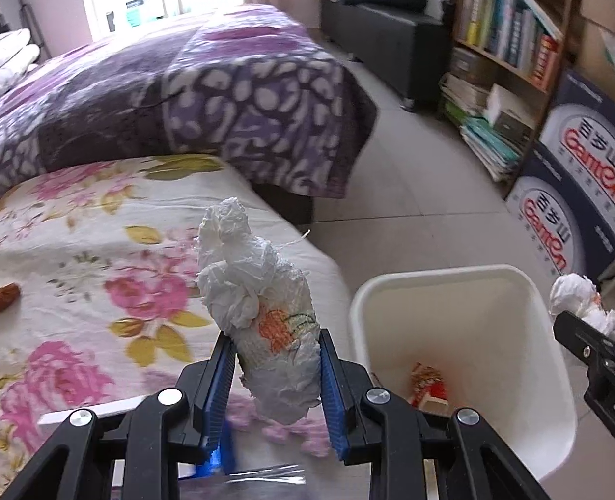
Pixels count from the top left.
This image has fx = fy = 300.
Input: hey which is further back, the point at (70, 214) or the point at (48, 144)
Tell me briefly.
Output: Probably the point at (48, 144).
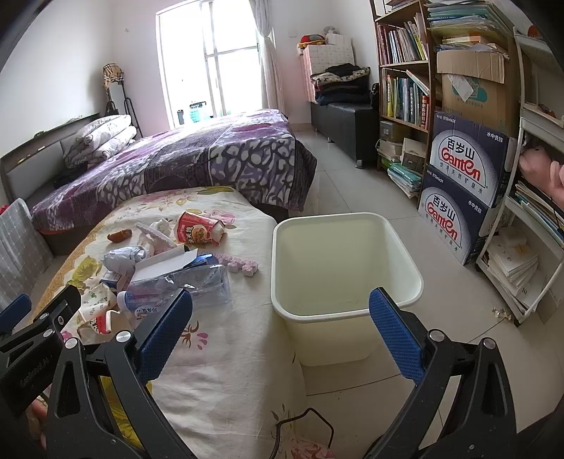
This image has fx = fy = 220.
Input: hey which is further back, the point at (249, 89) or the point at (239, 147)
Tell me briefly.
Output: Probably the point at (249, 89).
